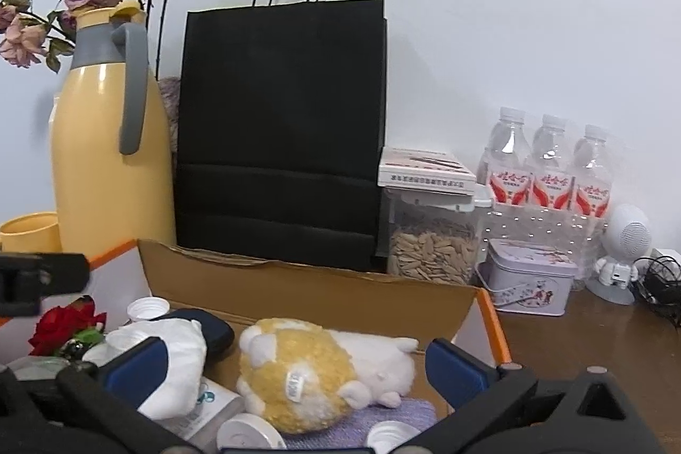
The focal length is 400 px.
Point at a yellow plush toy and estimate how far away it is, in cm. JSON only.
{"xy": [298, 380], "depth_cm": 17.5}
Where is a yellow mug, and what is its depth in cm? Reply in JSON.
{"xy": [9, 236], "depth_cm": 37.1}
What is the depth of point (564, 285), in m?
0.379
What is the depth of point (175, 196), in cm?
50.1
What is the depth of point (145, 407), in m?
0.184
